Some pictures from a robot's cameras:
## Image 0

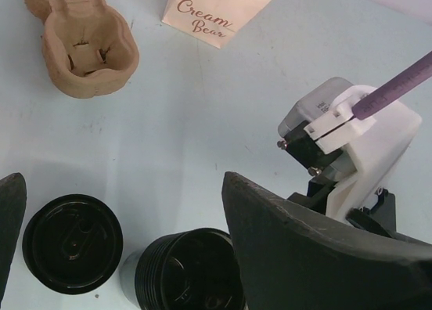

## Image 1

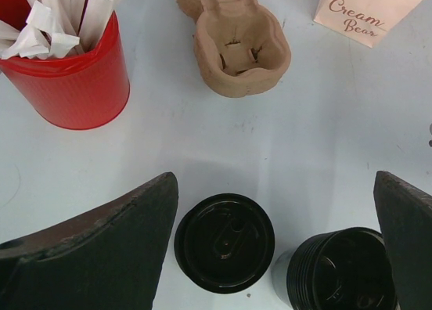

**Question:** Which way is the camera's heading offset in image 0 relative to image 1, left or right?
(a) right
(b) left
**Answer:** (a)

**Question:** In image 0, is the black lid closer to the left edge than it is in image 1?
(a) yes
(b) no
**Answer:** (a)

